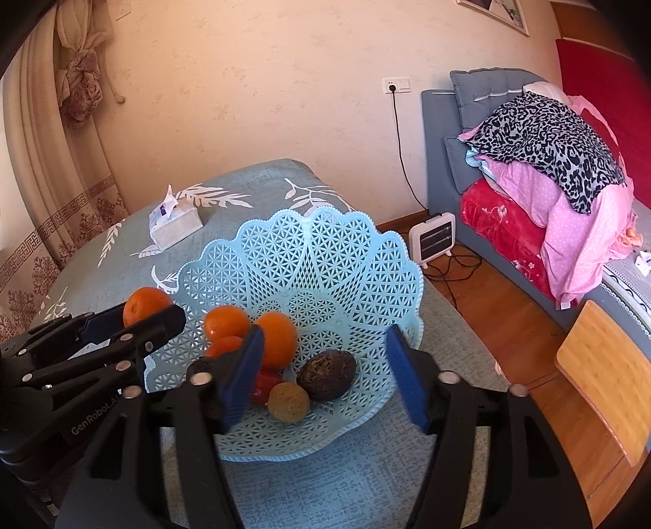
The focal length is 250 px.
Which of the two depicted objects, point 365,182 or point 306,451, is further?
point 365,182

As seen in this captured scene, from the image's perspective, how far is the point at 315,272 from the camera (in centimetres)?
23.9

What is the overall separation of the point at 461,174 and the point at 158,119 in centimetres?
156.4

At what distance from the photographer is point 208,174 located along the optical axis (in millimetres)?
1055

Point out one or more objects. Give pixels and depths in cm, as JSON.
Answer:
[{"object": "dark fruit", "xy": [325, 375], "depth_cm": 13.9}]

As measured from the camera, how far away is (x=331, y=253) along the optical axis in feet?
0.762

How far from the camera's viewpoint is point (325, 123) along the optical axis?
109.7cm

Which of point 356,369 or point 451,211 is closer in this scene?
point 356,369

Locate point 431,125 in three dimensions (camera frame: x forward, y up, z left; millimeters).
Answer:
(1173, 812, -630)

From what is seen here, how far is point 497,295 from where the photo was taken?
101.4 cm

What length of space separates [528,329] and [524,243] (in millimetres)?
393

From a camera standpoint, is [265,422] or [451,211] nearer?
[265,422]

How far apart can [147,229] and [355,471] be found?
583 millimetres

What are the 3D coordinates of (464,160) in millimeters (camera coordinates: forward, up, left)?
(1098, 572, -760)

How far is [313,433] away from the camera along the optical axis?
0.366 feet

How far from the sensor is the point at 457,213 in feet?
4.214

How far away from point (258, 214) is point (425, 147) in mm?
1329

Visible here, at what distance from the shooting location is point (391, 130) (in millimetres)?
1207
